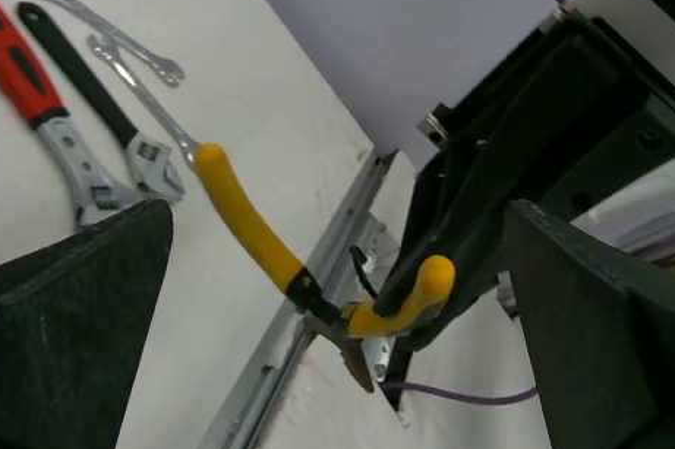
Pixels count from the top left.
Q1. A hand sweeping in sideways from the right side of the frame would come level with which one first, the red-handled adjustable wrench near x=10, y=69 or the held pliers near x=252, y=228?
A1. the held pliers

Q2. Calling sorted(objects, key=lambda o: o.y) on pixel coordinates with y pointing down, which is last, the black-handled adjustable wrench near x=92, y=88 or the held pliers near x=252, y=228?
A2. the held pliers

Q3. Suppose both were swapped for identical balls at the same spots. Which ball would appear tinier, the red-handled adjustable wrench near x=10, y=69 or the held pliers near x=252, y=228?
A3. the red-handled adjustable wrench

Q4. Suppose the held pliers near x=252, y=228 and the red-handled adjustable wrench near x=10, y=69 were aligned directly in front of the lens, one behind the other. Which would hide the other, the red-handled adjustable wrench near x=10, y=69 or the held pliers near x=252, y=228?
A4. the held pliers

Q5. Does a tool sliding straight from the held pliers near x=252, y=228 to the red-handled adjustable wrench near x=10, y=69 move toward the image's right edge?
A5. no

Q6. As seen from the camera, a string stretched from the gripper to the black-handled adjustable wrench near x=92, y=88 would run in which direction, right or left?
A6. left

